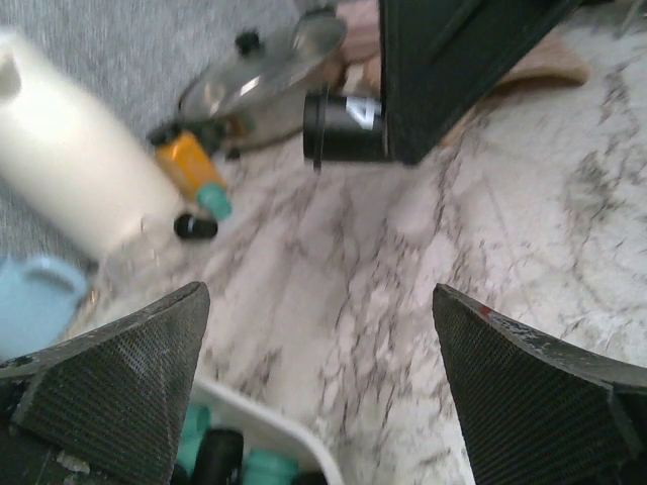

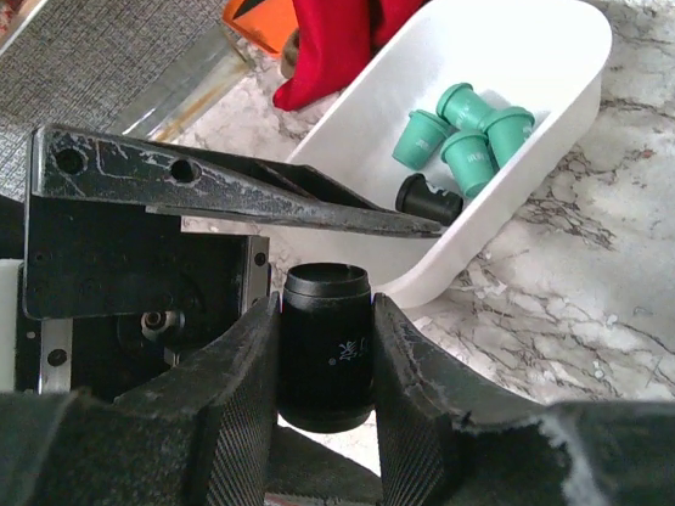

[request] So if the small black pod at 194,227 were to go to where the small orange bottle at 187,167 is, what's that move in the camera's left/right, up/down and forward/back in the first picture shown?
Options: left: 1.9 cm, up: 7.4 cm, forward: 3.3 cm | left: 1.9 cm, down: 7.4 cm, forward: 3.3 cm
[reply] left: 1.9 cm, up: 7.4 cm, forward: 3.3 cm
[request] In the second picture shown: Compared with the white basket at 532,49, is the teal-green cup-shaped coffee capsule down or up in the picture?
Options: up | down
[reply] down
